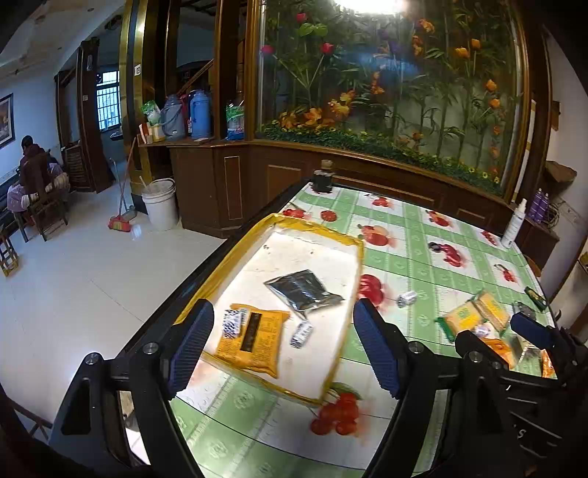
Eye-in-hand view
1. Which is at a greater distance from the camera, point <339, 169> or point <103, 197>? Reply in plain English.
Looking at point <339, 169> and point <103, 197>, the one further back is point <103, 197>.
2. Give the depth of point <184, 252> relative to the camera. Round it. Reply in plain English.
The z-distance from the camera to point <184, 252> is 1.6m.
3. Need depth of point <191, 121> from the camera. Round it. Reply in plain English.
By my estimate, point <191, 121> is 1.4m from the camera.
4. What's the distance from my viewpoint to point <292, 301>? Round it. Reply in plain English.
Point <292, 301> sits 0.3m from the camera.
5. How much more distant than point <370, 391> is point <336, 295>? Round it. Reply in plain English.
Along the optical axis, point <336, 295> is offset behind point <370, 391> by 0.1m.
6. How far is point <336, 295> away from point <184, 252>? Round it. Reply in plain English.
The vector from point <336, 295> to point <184, 252> has a length of 1.5m.
